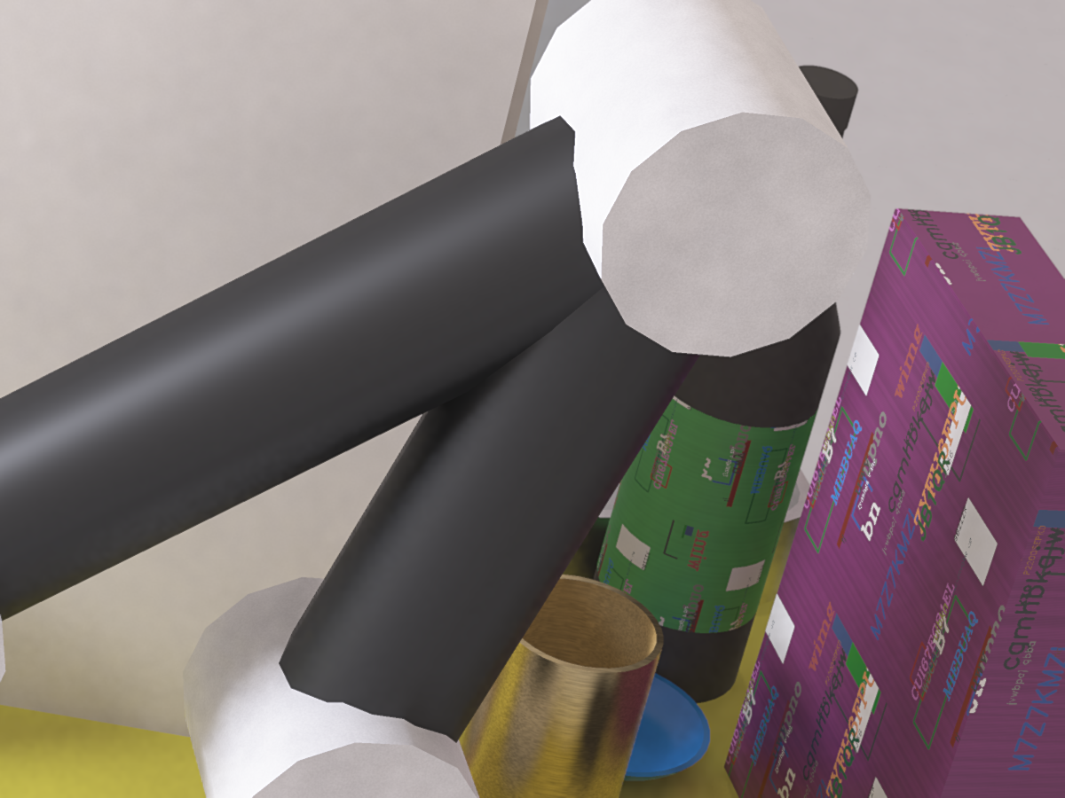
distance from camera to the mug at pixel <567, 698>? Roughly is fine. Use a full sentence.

From the lens, the mug at pixel <567, 698> is about 1.6 metres away.

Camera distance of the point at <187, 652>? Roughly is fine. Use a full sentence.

In camera coordinates, the point at <187, 652> has a depth of 1.7 metres.

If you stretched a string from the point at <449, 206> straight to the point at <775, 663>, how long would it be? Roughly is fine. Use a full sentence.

The estimated distance from the point at <775, 663> to the point at <449, 206> is 0.4 metres.

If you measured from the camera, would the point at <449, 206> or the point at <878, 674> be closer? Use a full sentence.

From the camera's viewpoint, the closer of the point at <449, 206> and the point at <878, 674> is the point at <449, 206>.

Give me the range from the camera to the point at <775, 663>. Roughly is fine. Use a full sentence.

The range from the camera to the point at <775, 663> is 1.7 metres.

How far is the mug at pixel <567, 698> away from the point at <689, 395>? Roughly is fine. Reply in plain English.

Straight-line distance, the mug at pixel <567, 698> to the point at <689, 395>: 0.2 metres.

